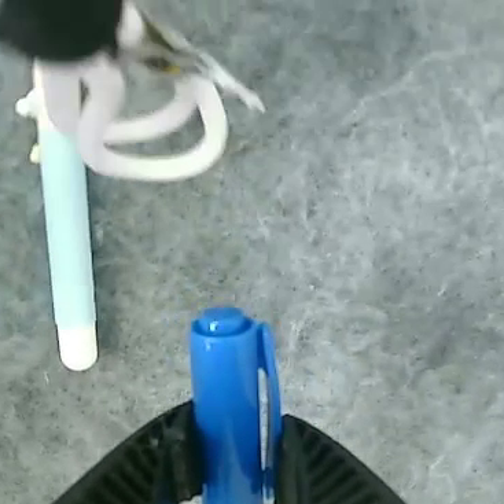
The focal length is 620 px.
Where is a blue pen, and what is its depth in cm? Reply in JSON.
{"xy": [232, 346], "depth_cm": 11.2}
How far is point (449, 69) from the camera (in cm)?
18.5
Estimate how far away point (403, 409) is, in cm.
20.9
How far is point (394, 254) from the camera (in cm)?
19.6
